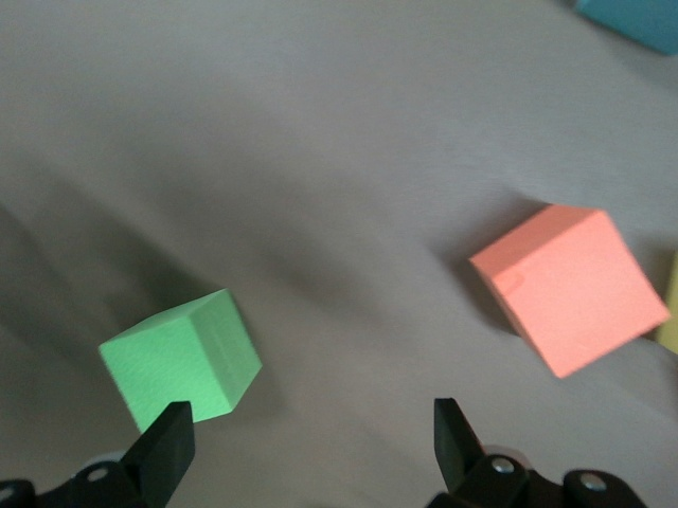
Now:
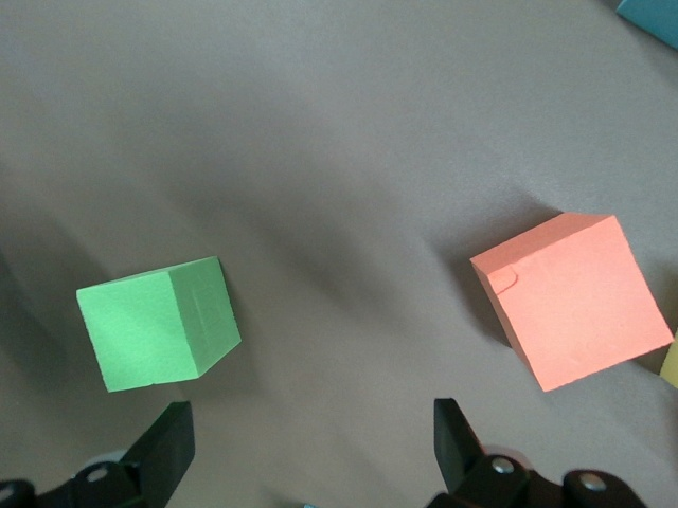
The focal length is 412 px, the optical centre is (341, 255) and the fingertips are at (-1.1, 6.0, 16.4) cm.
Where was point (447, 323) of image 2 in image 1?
[456, 321]
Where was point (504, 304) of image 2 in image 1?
[513, 303]
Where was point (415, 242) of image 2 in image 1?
[416, 250]
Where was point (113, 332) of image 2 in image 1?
[142, 381]
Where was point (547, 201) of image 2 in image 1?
[535, 195]
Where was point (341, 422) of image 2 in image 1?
[367, 429]
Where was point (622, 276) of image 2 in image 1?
[617, 265]
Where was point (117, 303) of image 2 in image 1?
[141, 352]
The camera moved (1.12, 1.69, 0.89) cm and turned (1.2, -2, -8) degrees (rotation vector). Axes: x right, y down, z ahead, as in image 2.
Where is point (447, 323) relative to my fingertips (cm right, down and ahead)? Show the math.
Same point in image 1: (456, 321)
Lens distortion: small
Corrected for the turn = (456, 321) rotated by (-1.2, 2, 8) degrees = (461, 347)
Shift in y = 347 - 323 = 24 px
Pixels from centre = 347 - 255 = 92 px
Depth = (focal length * move down - pixels from centre * move ahead) / shift = (412 * 1.69 - 92 * 0.89) / 24 = (696.28 - 81.88) / 24 = 614.4 / 24 = 25.6 cm
Right of the camera = (x - centre x) * depth / focal length = (447 - 341) * 25.6 / 412 = 6.6 cm
Down from the camera = (y - centre y) * depth / focal length = (323 - 255) * 25.6 / 412 = 4.2 cm
From the fingertips = (right, down, depth) - fingertips = (6.6, 4.2, 25.6) - (-1.1, 6.0, 16.4) = (7.7, -1.8, 9.2) cm
Between the fingers? no
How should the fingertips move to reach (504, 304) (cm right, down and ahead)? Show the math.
Same point in image 1: (513, 303)
Lens distortion: small
Corrected for the turn = (513, 303) rotated by (-1.2, 2, 8) degrees = (522, 337)
Shift in y = 337 - 304 = 33 px
Pixels from centre = 337 - 255 = 82 px
Depth = (focal length * move down - pixels from centre * move ahead) / shift = (412 * 1.69 - 82 * 0.89) / 33 = (696.28 - 72.98) / 33 = 623.3 / 33 = 18.9 cm
Right of the camera = (x - centre x) * depth / focal length = (504 - 341) * 18.9 / 412 = 7.5 cm
Down from the camera = (y - centre y) * depth / focal length = (304 - 255) * 18.9 / 412 = 2.2 cm
From the fingertips = (right, down, depth) - fingertips = (7.5, 2.2, 18.9) - (-1.1, 6.0, 16.4) = (8.6, -3.8, 2.5) cm
Between the fingers? no
